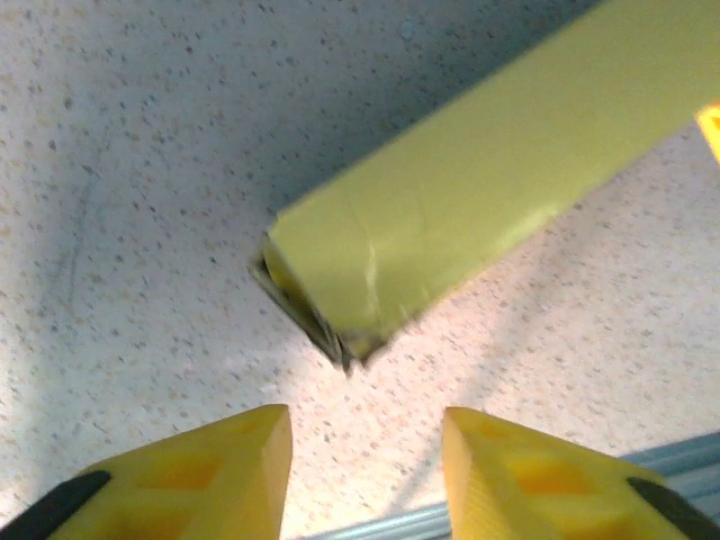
Input: Is point column 210, row 151 more than 30 centimetres from where the picture was taken? Return a boolean.
Output: false
Input: Is point column 73, row 363 more than 8.3 centimetres from where the picture was taken? Return a boolean.
Output: true
Input: Is point column 236, row 377 more than 50 centimetres from where the picture was taken? Return a boolean.
Output: false
Input: Is point column 631, row 16 more than 30 centimetres from where the picture was taken? Return a boolean.
Output: false
Input: Is point column 37, row 147 more than 7 centimetres from where the picture was taken? Return a boolean.
Output: true
Input: Is point column 435, row 510 more than 50 centimetres from where the picture was taken? Return a boolean.
Output: false
